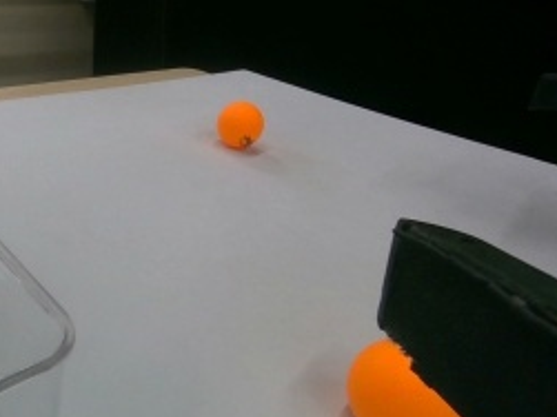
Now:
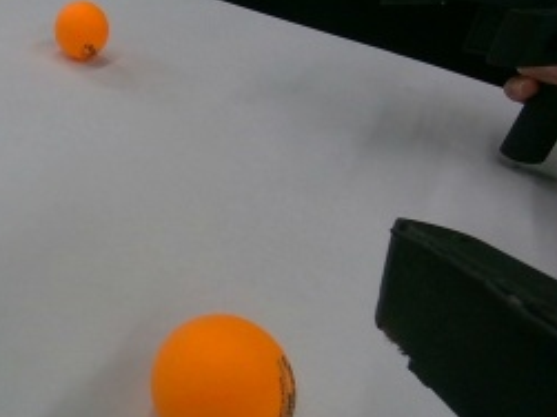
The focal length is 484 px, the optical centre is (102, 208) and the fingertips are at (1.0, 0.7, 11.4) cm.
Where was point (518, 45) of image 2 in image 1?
out of view
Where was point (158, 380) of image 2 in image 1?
[352, 386]
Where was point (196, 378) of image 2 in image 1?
[387, 383]
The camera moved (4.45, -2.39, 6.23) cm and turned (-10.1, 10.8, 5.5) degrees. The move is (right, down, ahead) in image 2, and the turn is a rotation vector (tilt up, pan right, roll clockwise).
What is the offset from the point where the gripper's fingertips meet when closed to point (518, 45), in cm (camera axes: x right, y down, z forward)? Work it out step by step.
Same point in image 1: out of view, so can't triangulate
Depth by eye ~ 20.4 cm
Right of the camera ~ 17.7 cm
Down from the camera ~ -7.0 cm
Offset = (right, down, depth) - fingertips = (17.7, -7.0, 20.4) - (1.0, 0.7, 11.4) = (16.7, -7.7, 9.0) cm
Between the fingers? no
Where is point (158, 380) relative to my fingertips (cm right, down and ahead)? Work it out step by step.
Same point in image 1: (352, 386)
Lens distortion: small
Without the rotation = (352, 386) rotated by (10.1, -10.8, -5.5) degrees = (248, 267)
Shift in y = 267 - 380 = -113 px
Pixels from centre = 267 - 208 = 59 px
Depth = (focal length * move down - pixels from centre * move ahead) / shift = (484 * (-2.39) - 59 * 6.23) / (-113) = (-1156.76 - 367.57) / (-113) = -1524.33 / (-113) = 13.5 cm
Right of the camera = (x - centre x) * depth / focal length = (158 - 102) * 13.5 / 484 = 1.6 cm
Down from the camera = (y - centre y) * depth / focal length = (380 - 208) * 13.5 / 484 = 4.8 cm
Offset = (right, down, depth) - fingertips = (1.6, 4.8, 13.5) - (1.0, 0.7, 11.4) = (0.6, 4.1, 2.1) cm
Between the fingers? no
